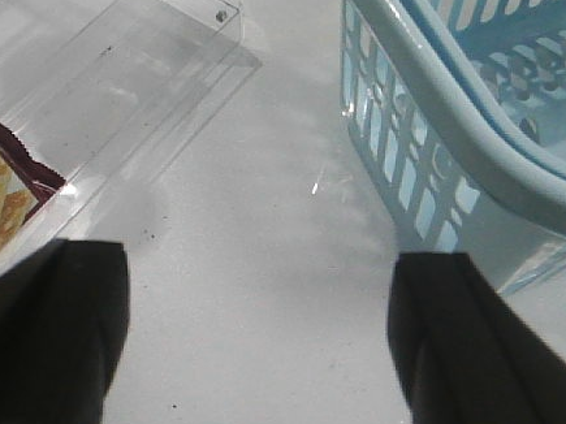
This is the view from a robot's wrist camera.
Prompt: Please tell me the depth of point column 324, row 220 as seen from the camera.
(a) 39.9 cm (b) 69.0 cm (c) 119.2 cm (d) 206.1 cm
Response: a

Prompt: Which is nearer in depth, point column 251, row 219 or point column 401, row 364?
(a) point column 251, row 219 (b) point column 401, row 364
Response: b

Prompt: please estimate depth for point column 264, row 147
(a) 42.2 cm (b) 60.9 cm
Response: a

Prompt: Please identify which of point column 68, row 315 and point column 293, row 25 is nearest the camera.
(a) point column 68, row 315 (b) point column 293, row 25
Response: a

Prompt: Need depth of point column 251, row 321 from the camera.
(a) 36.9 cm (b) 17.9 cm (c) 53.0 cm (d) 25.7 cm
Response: a

